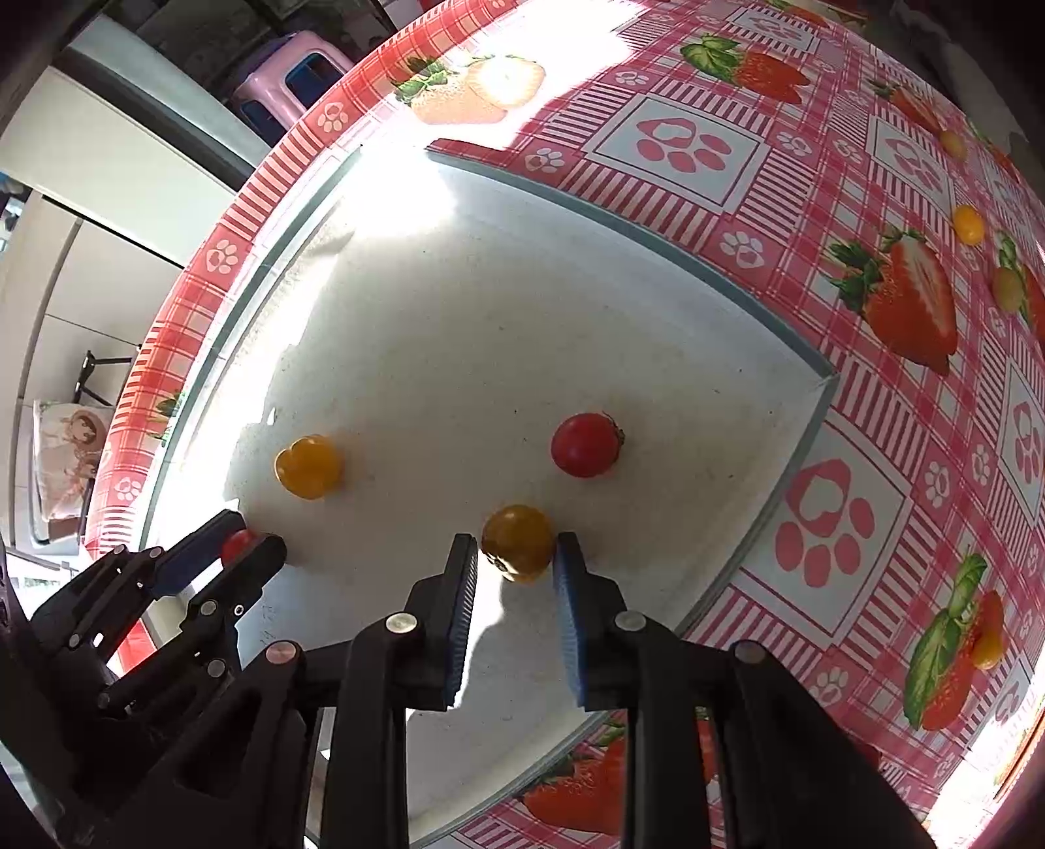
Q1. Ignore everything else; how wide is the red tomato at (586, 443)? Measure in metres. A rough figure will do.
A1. About 0.02 m

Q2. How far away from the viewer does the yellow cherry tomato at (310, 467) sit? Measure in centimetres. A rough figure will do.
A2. About 13 cm

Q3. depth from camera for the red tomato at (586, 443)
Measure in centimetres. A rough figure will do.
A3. About 11 cm

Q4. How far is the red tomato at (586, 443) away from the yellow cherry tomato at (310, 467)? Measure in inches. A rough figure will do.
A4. About 4 in

